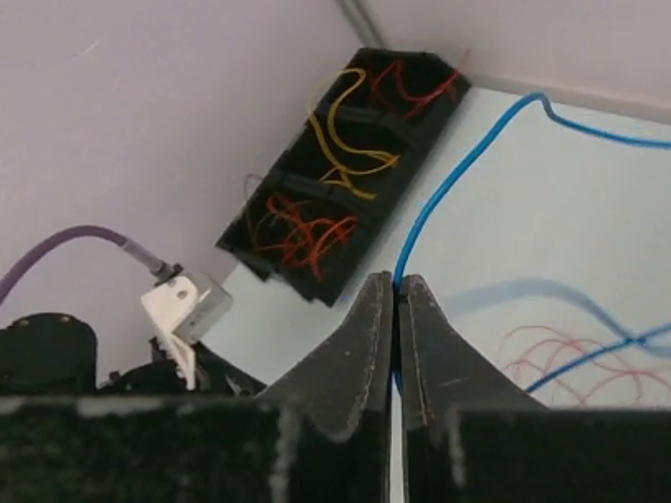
1. How far would I have to move to get from the point at [53, 263] to the point at [503, 330] in a straight line in meters? Leave out the unit.
0.536
2. Which one is more in the foreground, the point at [580, 83] or the point at [513, 356]?
point at [513, 356]
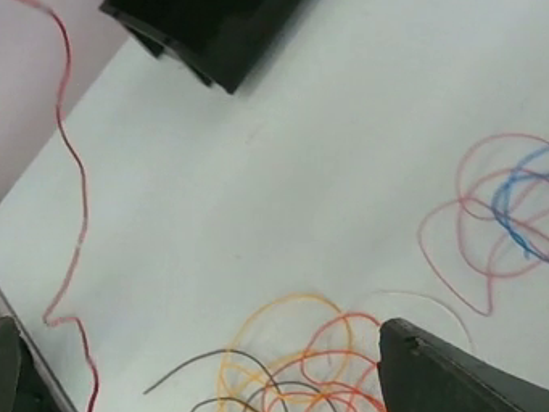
3. How far would I have to move to get from the point at [115, 24] to the point at [527, 259] in a straight line in meters? Leave out the unit.
0.559
4. Which one is more in the foreground, the point at [115, 24] or the point at [111, 253]?
point at [111, 253]
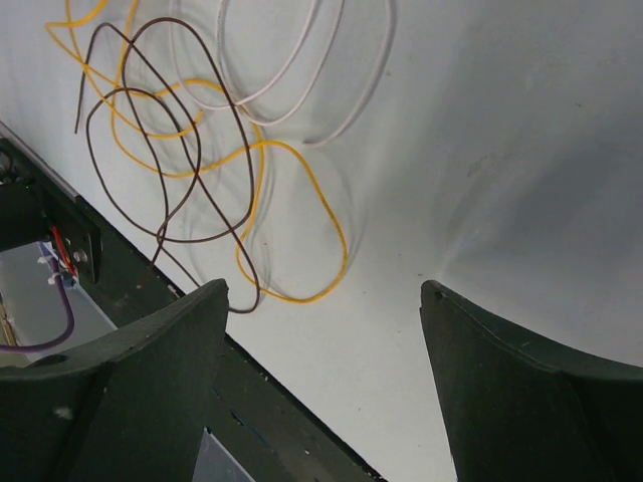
5. How far would I have to move to get from the point at [351, 395] to the point at [423, 255] in a straight line in meters? Leave out the unit.
0.103
6. Which one is more in the foreground, the point at [67, 224] or the point at [442, 397]?
point at [442, 397]
